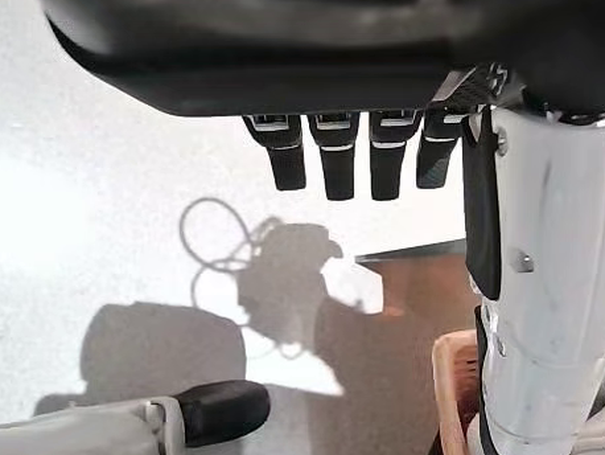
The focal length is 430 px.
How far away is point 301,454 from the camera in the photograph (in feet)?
1.60

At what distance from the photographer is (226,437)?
457 millimetres

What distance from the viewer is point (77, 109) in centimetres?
56.4

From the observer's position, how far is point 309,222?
0.56 meters

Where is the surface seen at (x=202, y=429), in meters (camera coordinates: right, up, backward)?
(-0.097, -0.199, -0.442)

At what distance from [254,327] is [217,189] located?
7.00 inches

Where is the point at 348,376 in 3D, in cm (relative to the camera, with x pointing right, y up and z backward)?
(5.6, -18.0, -51.7)

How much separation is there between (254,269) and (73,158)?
0.816 feet

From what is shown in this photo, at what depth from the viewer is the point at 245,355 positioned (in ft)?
1.67

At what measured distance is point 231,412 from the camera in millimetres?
456

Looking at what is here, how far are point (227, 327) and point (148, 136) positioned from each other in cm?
25.7

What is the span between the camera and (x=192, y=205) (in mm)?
550

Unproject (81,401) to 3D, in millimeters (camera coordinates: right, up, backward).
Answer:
(-227, -181, -481)

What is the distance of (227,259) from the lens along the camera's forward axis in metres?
0.54

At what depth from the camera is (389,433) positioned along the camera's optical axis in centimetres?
50.3

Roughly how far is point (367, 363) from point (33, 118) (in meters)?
0.50

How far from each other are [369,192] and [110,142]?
33.0 centimetres

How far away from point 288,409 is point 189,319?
154mm
